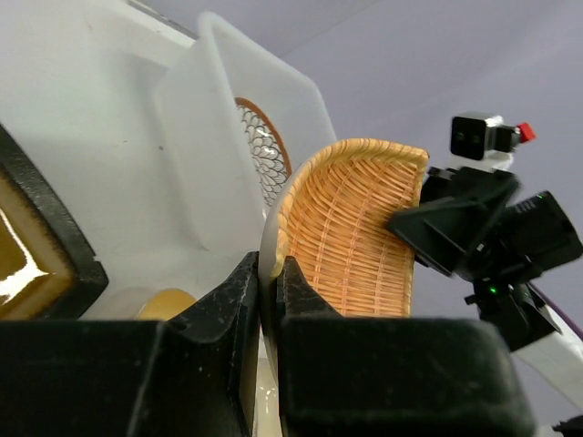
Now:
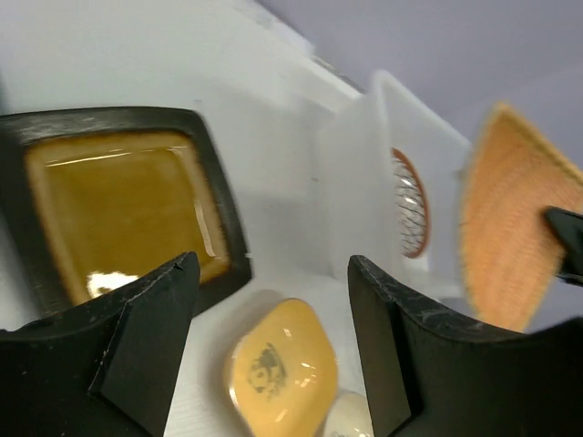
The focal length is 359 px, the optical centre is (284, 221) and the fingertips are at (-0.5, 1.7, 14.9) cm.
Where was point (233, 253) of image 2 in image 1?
[75, 262]
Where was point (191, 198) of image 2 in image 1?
out of view
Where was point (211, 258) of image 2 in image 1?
[44, 276]
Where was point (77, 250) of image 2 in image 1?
out of view
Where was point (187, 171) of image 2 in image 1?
out of view
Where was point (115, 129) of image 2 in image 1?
out of view
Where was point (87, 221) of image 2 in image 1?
out of view
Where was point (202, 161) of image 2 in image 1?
out of view
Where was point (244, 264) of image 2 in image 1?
[93, 270]
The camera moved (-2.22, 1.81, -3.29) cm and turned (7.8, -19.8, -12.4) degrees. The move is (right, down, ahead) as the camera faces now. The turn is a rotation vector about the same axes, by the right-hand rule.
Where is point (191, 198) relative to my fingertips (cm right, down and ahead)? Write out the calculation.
Same point in image 1: out of view, so can't triangulate
Depth by eye ≈ 36.8 cm
Right of the camera = (x − centre x) × depth / focal length = (191 − 284) × 36.8 / 359 = -9.5 cm
Down from the camera = (y − centre y) × depth / focal length = (198 − 221) × 36.8 / 359 = -2.4 cm
From the fingertips = (right, down, depth) − fingertips = (-9.5, -2.4, 36.8) − (-0.5, 1.7, 14.9) = (-9.0, -4.1, 21.9) cm
If I closed now, would that point be between the fingertips? no
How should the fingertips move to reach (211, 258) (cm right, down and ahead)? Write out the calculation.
Same point in image 1: (44, 276)
Lens distortion: small, but the parallax is too slight for a reliable depth
Depth by eye ≈ 37.0 cm
Right of the camera = (x − centre x) × depth / focal length = (211 − 284) × 37.0 / 359 = -7.5 cm
Down from the camera = (y − centre y) × depth / focal length = (258 − 221) × 37.0 / 359 = 3.8 cm
From the fingertips = (right, down, depth) − fingertips = (-7.5, 3.8, 37.0) − (-0.5, 1.7, 14.9) = (-7.0, 2.1, 22.1) cm
If I closed now, would that point be between the fingertips? no
